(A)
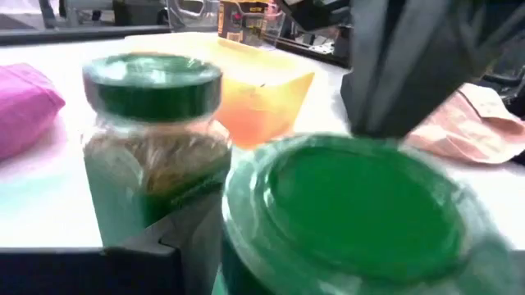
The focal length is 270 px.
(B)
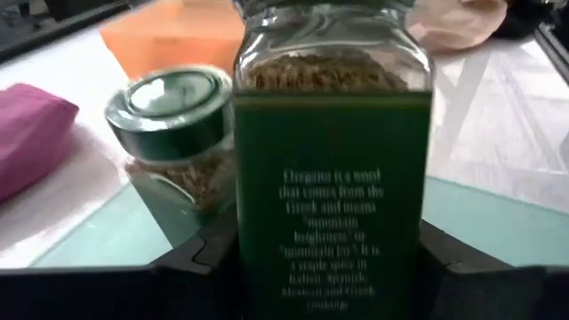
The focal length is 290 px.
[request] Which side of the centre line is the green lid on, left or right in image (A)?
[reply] left
